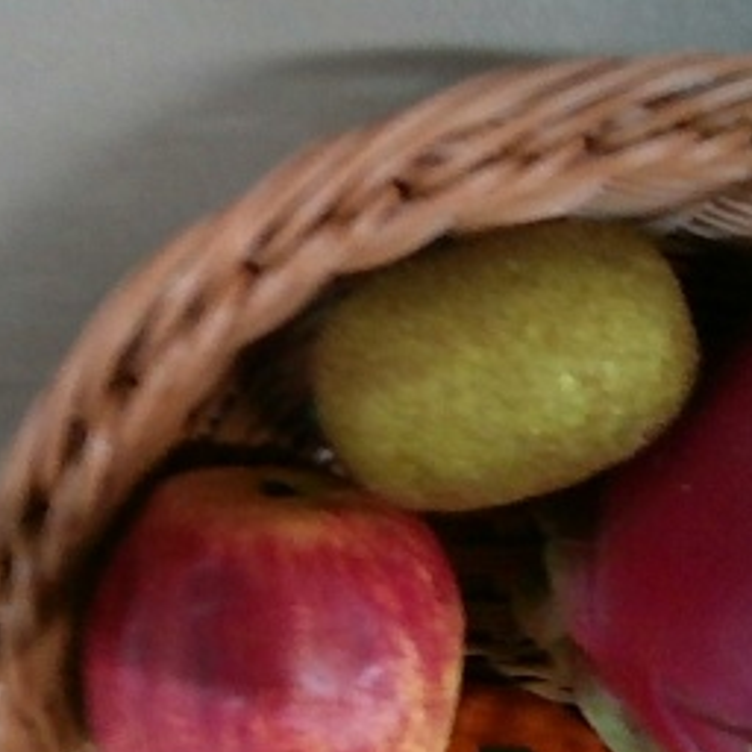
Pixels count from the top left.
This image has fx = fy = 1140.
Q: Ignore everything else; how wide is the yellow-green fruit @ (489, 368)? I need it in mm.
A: 44 mm
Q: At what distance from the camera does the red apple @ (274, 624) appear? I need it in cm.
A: 19.0 cm
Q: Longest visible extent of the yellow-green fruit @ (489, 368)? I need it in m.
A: 0.063 m
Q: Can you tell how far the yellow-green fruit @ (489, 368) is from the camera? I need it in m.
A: 0.181 m
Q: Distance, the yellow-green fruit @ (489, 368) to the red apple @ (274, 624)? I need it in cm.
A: 5.5 cm
